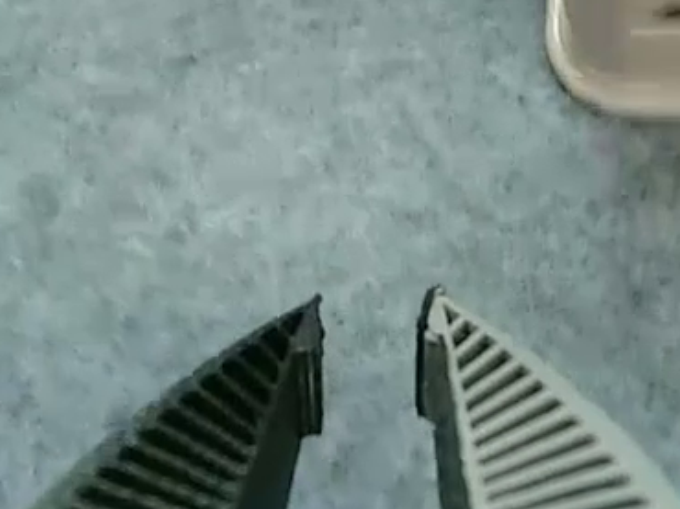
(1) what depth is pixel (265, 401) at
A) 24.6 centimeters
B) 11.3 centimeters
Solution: B
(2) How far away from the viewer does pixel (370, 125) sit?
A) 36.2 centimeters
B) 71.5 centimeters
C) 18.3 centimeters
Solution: C
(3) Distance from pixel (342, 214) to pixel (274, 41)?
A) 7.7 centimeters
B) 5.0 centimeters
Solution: B
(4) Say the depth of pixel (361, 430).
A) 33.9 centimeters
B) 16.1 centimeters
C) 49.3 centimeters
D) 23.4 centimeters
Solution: B
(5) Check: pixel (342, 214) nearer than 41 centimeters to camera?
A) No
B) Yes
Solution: B
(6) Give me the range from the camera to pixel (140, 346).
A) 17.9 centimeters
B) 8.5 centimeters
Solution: A
